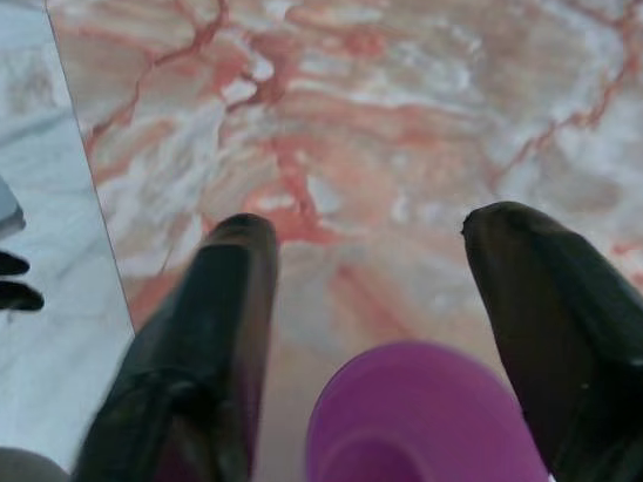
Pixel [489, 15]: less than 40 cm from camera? No
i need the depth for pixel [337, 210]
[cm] 30.6
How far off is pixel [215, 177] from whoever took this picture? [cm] 31.1
